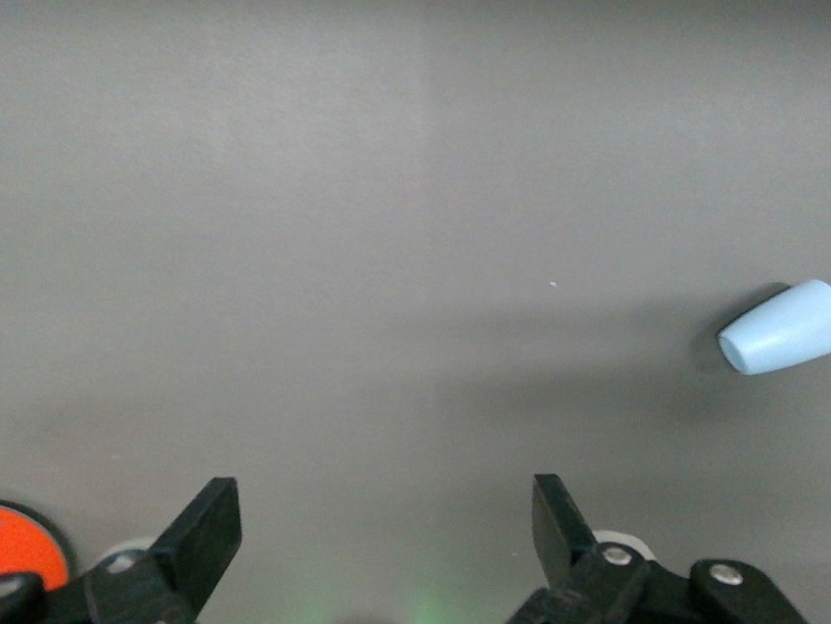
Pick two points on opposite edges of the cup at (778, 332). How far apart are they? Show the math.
True size ~ 7.2 cm
Edges: (768, 299), (789, 366)
Size in pixels = sqrt((789 - 768)**2 + (366 - 299)**2) = 70 px
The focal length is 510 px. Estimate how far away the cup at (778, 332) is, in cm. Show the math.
Depth = focal length * true size / size in pixels = 510 * 7.2 / 70 = 52.5 cm
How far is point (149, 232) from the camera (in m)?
0.530
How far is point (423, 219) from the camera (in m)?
0.535
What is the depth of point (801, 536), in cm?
64.2
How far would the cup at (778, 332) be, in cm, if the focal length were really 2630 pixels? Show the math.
Depth = focal length * true size / size in pixels = 2630 * 7.2 / 70 = 270.5 cm
